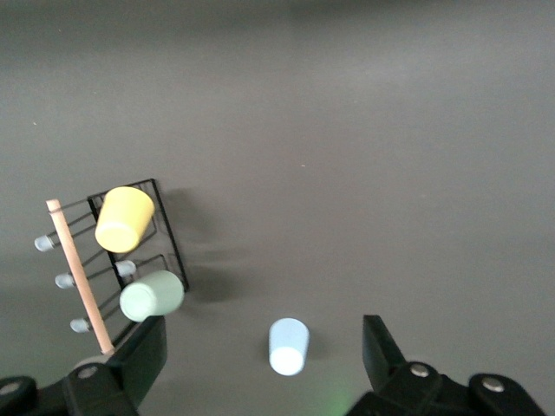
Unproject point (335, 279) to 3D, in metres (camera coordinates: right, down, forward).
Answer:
(0.105, 0.133, 0.636)

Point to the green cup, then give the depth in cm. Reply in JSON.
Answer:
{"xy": [152, 295], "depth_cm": 49.9}

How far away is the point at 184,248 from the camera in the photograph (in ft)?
2.103

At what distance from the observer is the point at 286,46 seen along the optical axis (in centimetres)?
54.8

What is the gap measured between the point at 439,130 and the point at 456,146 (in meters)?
0.042

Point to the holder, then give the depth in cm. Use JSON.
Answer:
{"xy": [167, 232], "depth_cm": 63.6}

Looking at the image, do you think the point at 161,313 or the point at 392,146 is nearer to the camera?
the point at 161,313

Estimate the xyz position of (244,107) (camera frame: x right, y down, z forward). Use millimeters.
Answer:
(-61, -174, 575)

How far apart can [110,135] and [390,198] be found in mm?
514

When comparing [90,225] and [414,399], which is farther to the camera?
[90,225]

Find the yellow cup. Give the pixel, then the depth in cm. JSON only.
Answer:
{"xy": [124, 218], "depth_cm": 48.1}

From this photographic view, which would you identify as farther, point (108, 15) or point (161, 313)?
point (108, 15)

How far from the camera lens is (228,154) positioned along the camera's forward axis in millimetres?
595

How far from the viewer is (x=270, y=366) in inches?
27.14

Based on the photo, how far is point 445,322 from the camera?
64.3 cm

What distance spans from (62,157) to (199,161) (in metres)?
0.259

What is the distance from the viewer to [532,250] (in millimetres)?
600

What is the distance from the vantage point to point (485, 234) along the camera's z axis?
1.965ft

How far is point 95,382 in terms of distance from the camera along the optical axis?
10.0cm

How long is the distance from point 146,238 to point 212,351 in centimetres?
26.8
